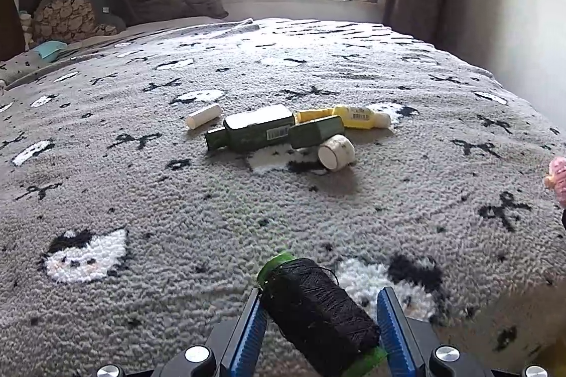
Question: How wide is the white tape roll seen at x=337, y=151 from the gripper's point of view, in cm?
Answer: 3.9 cm.

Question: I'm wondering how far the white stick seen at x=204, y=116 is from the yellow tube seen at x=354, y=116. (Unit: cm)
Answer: 20.4 cm.

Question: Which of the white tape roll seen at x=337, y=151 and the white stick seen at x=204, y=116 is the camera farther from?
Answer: The white stick.

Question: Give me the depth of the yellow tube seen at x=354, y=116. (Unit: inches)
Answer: 15.5 in.

